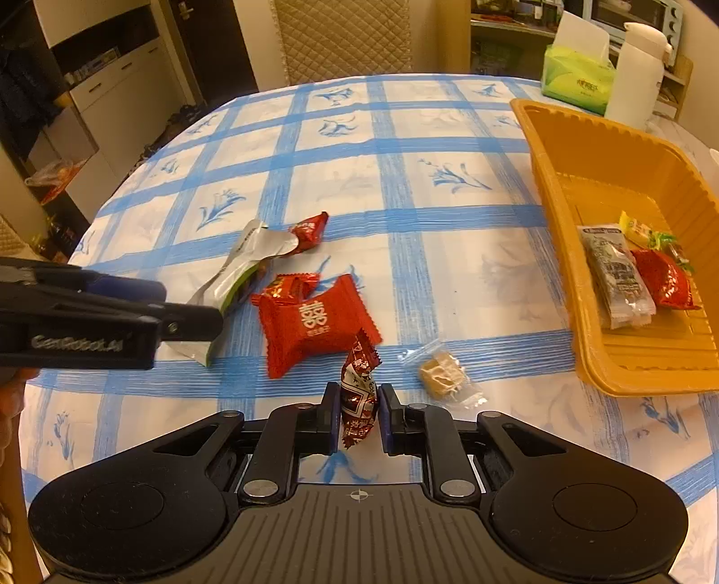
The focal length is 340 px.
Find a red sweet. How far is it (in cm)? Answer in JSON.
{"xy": [326, 323], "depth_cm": 18.5}
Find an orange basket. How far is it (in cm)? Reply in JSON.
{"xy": [595, 169], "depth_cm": 25.5}
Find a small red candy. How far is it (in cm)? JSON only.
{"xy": [288, 289], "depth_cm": 20.7}
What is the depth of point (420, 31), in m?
0.908
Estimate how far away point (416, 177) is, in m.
0.285
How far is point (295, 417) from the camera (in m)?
0.089
